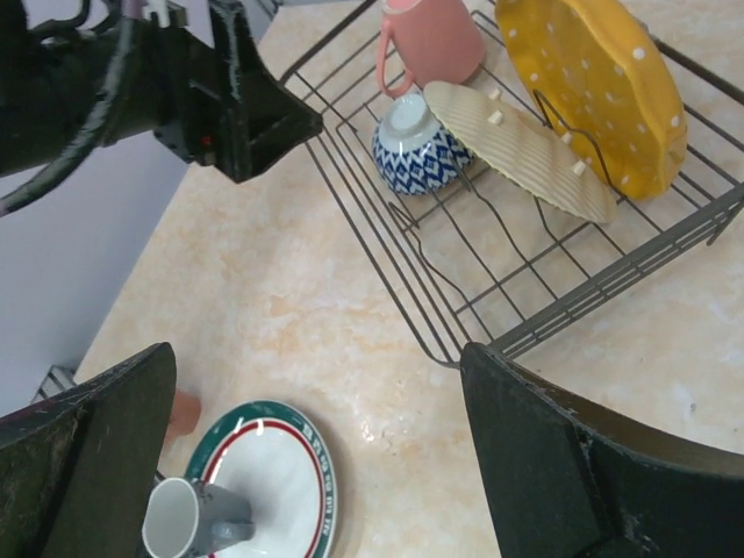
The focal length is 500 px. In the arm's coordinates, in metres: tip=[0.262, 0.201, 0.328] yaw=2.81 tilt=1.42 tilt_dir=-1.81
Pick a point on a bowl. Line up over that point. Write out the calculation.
Bowl: at (419, 154)
Where the gripper would land: (538, 483)
Error right in the picture ≈ -0.037 m
Error up in the picture ≈ 0.291 m
Picture right, in the arm's axes = (cos(yaw), sin(yaw)) = (cos(2.81), sin(2.81)) = (-0.946, 0.326)
Picture up, in the arm's axes = (-sin(yaw), cos(yaw)) = (-0.326, -0.946)
Move = error right * picture right + error up * picture up = -0.037 * (-0.946, 0.326) + 0.291 * (-0.326, -0.946) = (-0.060, -0.287) m
Goal = tip + move = (0.262, 0.201) + (-0.060, -0.287) = (0.202, -0.086) m
Distance to move = sqrt((-0.060)^2 + (-0.287)^2) = 0.293 m
Lined up already (within 0.02 m)? 0.293 >= 0.02, so no
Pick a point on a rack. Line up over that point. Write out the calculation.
Rack: at (496, 267)
Where the gripper would land: (538, 483)
Error right in the picture ≈ 0.001 m
Error up in the picture ≈ 0.188 m
Picture right, in the arm's axes = (cos(yaw), sin(yaw)) = (cos(2.81), sin(2.81)) = (-0.946, 0.326)
Picture up, in the arm's axes = (-sin(yaw), cos(yaw)) = (-0.326, -0.946)
Move = error right * picture right + error up * picture up = 0.001 * (-0.946, 0.326) + 0.188 * (-0.326, -0.946) = (-0.062, -0.178) m
Goal = tip + move = (0.262, 0.201) + (-0.062, -0.178) = (0.200, 0.023) m
Distance to move = sqrt((-0.062)^2 + (-0.178)^2) = 0.188 m
Lined up already (within 0.02 m)? 0.188 >= 0.02, so no
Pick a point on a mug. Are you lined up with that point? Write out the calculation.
Mug: at (431, 31)
Where the gripper would land: (538, 483)
Error right in the picture ≈ 0.003 m
Error up in the picture ≈ 0.400 m
Picture right, in the arm's axes = (cos(yaw), sin(yaw)) = (cos(2.81), sin(2.81)) = (-0.946, 0.326)
Picture up, in the arm's axes = (-sin(yaw), cos(yaw)) = (-0.326, -0.946)
Move = error right * picture right + error up * picture up = 0.003 * (-0.946, 0.326) + 0.400 * (-0.326, -0.946) = (-0.133, -0.377) m
Goal = tip + move = (0.262, 0.201) + (-0.133, -0.377) = (0.129, -0.176) m
Distance to move = sqrt((-0.133)^2 + (-0.377)^2) = 0.400 m
Lined up (within 0.02 m)? 0.400 >= 0.02, so no
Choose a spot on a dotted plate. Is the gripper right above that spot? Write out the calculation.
Dotted plate: at (586, 57)
Where the gripper would land: (538, 483)
Error right in the picture ≈ 0.110 m
Error up in the picture ≈ 0.230 m
Picture right, in the arm's axes = (cos(yaw), sin(yaw)) = (cos(2.81), sin(2.81)) = (-0.946, 0.326)
Picture up, in the arm's axes = (-sin(yaw), cos(yaw)) = (-0.326, -0.946)
Move = error right * picture right + error up * picture up = 0.110 * (-0.946, 0.326) + 0.230 * (-0.326, -0.946) = (-0.179, -0.182) m
Goal = tip + move = (0.262, 0.201) + (-0.179, -0.182) = (0.083, 0.019) m
Distance to move = sqrt((-0.179)^2 + (-0.182)^2) = 0.255 m
Lined up (within 0.02 m)? 0.255 >= 0.02, so no
